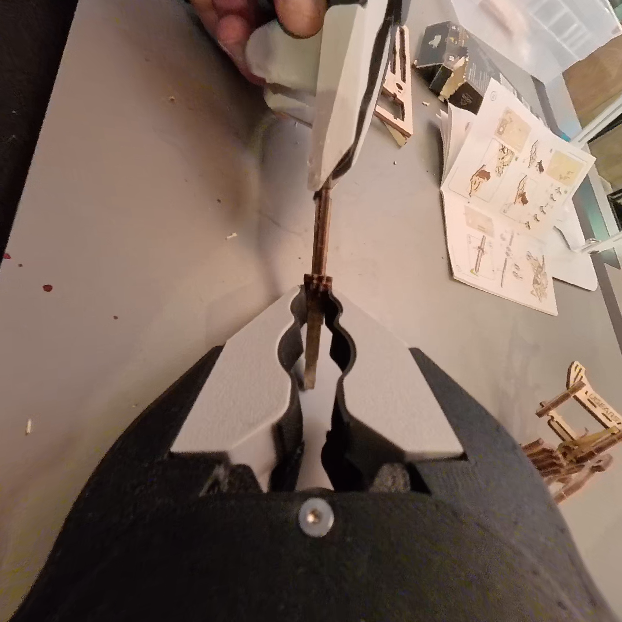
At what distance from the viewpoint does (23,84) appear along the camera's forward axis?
12.6 centimetres

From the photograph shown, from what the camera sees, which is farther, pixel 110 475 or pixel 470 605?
pixel 110 475

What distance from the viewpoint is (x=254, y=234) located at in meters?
0.160

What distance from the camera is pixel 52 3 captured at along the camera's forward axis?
0.142m

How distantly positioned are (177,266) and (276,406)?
9.2 centimetres

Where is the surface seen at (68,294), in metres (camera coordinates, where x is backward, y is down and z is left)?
(-0.114, -0.006, 0.091)

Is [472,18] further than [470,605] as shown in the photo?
Yes

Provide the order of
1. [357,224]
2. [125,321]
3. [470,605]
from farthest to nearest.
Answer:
[357,224] > [125,321] > [470,605]

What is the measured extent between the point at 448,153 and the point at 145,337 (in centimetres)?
28.0

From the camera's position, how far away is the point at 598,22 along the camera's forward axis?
42.6 cm

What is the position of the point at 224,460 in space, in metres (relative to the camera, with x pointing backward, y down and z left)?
(-0.063, 0.032, 0.018)

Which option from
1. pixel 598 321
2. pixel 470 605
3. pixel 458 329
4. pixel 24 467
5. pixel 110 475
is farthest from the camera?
pixel 598 321

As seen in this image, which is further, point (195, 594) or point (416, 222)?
point (416, 222)

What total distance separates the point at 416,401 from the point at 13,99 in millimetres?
189

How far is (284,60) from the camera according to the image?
0.132 metres

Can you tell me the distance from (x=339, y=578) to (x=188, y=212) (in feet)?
0.490

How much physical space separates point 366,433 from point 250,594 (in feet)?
0.117

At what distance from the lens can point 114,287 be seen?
0.400ft

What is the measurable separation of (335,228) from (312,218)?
16 millimetres

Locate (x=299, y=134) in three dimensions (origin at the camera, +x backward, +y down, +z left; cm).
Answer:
(-19.7, -11.7, 0.7)

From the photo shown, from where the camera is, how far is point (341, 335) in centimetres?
10.2

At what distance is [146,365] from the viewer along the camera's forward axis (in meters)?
0.120

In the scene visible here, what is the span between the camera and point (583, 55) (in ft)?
1.578
